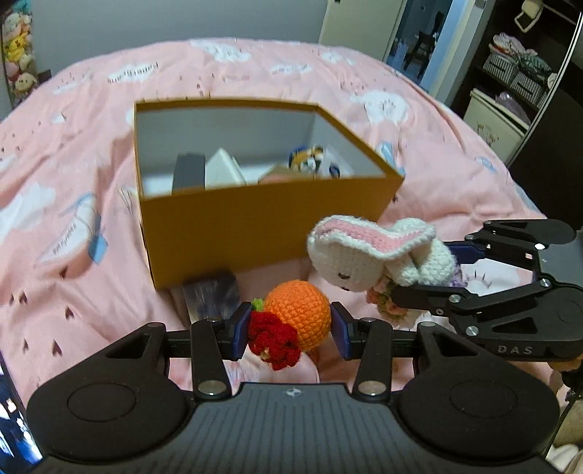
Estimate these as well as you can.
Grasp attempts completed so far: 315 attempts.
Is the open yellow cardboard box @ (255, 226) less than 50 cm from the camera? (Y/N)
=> Y.
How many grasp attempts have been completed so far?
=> A total of 315 grasp attempts have been completed so far.
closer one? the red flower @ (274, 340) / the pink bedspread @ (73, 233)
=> The red flower.
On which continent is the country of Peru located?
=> South America
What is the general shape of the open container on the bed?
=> Rectangular, like a box
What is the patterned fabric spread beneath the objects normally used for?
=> It is normally used to cover a bed.
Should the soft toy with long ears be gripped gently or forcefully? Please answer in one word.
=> Gently
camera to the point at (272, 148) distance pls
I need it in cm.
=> 44.8 cm.
